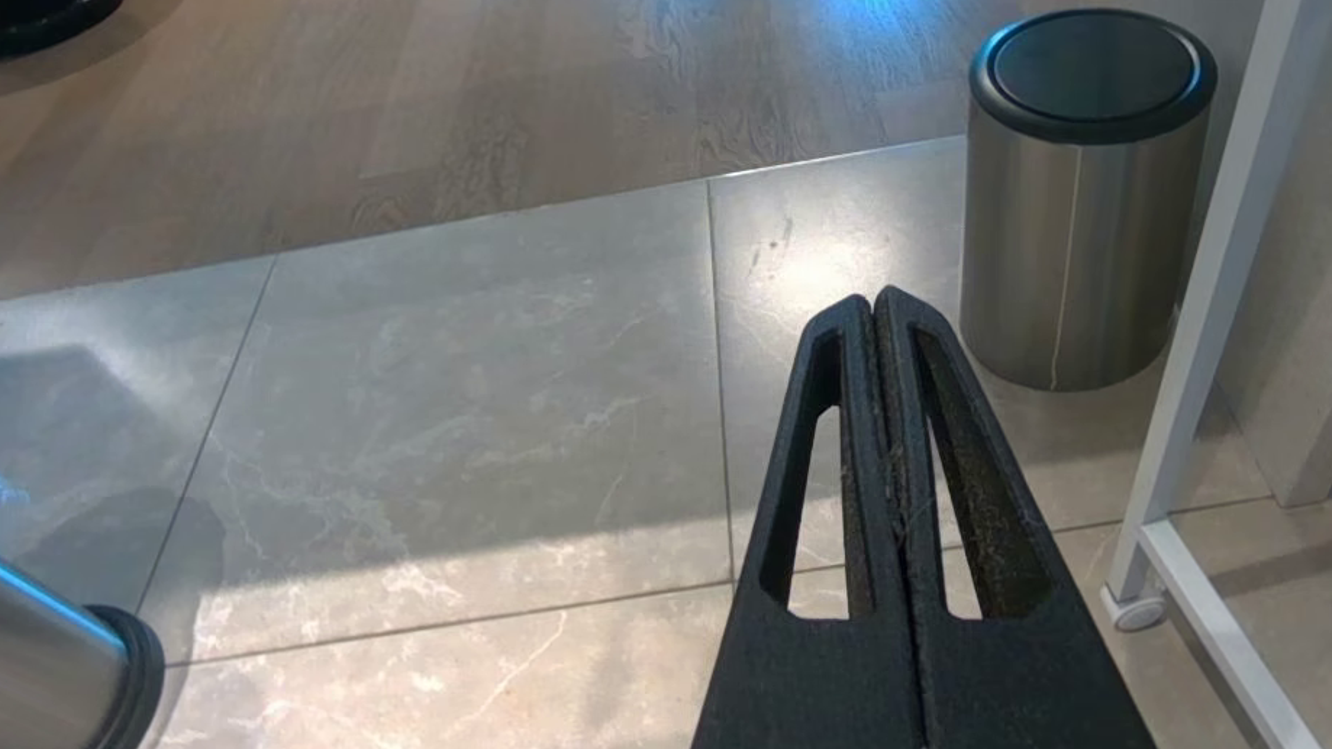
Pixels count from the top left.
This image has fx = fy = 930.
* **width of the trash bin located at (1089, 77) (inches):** 8
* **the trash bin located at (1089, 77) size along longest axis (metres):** 0.35
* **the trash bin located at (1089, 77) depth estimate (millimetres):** 785
